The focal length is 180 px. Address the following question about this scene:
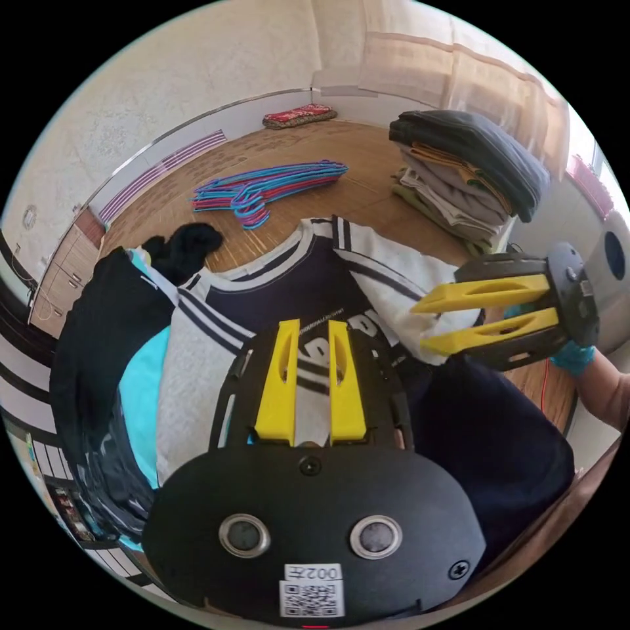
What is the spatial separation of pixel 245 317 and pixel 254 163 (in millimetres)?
886

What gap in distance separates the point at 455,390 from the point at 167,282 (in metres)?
0.573

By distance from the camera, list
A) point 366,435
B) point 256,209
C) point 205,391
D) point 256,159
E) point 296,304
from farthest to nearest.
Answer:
point 256,159 > point 256,209 > point 296,304 > point 205,391 > point 366,435

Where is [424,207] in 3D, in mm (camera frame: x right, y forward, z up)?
(282, 390, 300)

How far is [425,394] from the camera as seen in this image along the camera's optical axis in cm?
22.2

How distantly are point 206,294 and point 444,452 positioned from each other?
1.582 feet

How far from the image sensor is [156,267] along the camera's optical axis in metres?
0.330

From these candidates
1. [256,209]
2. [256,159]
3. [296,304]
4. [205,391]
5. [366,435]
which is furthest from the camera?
[256,159]

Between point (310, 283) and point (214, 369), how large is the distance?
0.212m

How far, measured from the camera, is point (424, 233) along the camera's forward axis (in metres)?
0.371

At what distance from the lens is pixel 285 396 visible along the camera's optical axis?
73 mm

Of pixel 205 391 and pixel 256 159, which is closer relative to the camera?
pixel 205 391

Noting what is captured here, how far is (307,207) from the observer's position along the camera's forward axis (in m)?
0.441

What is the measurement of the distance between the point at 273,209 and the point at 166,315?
15.00 inches

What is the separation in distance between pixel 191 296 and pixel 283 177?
382 mm

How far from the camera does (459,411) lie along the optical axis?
202 mm

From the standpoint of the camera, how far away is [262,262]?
35.5 centimetres

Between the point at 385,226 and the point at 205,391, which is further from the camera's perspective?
the point at 385,226

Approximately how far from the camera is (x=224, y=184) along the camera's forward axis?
1.565 feet

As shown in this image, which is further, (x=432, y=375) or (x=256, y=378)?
(x=432, y=375)

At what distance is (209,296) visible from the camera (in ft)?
1.054

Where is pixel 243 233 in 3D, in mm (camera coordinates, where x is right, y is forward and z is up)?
(-188, 414, 220)

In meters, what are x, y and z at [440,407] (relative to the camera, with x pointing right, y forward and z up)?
(0.172, 0.211, -0.122)
